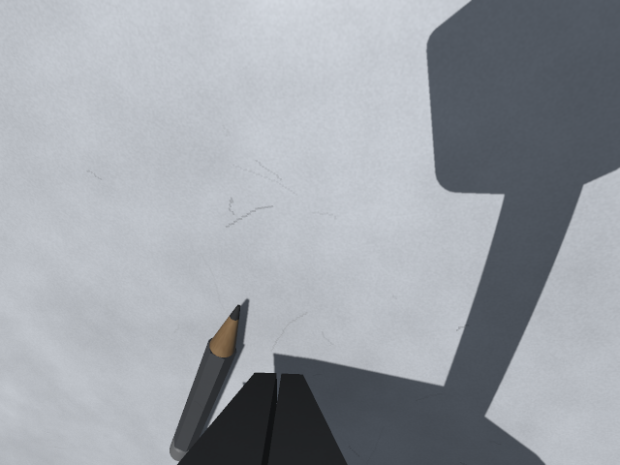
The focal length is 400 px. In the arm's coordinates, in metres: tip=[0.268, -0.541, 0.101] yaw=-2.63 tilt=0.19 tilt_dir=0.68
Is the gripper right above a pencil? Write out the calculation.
Pencil: at (206, 386)
Going straight down, the gripper lands at: (287, 361)
Offset right in the picture ≈ -0.027 m
Offset up in the picture ≈ -0.009 m
Picture right, in the arm's axes = (cos(yaw), sin(yaw)) = (cos(-2.63), sin(-2.63)) = (-0.872, -0.490)
Picture up, in the arm's axes = (-sin(yaw), cos(yaw)) = (0.490, -0.872)
Move = offset right × picture right + offset up × picture up = -0.027 × (-0.872, -0.490) + (-0.009) × (0.490, -0.872) = (0.019, 0.021) m
New position = tip + move = (0.268, -0.541) + (0.019, 0.021) = (0.287, -0.520) m
Length of the move = √(0.019² + 0.021²) = 0.028 m
Lined up (within 0.02 m)? 0.028 ≥ 0.02, so no
